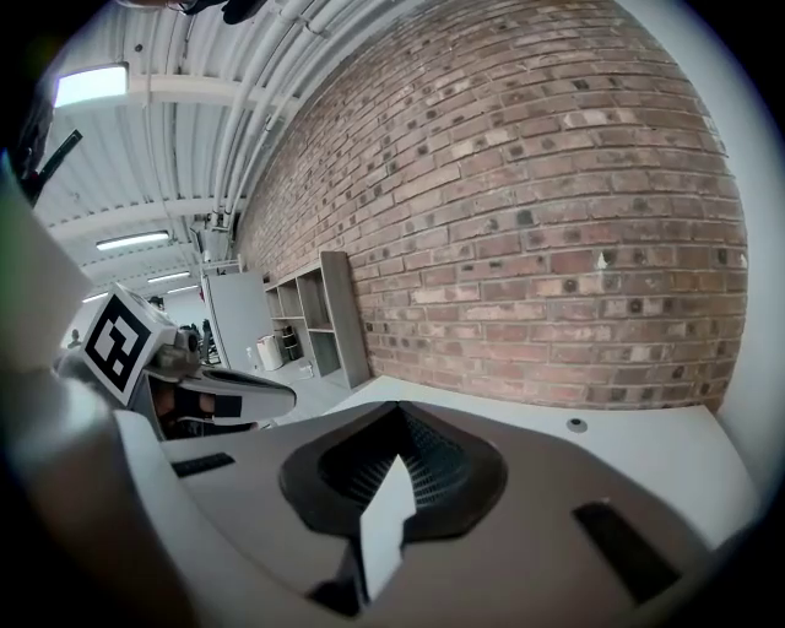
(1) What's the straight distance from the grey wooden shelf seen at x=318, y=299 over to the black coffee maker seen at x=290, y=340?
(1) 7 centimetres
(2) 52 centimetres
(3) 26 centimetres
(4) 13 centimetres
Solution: (2)
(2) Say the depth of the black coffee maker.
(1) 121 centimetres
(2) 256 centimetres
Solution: (1)
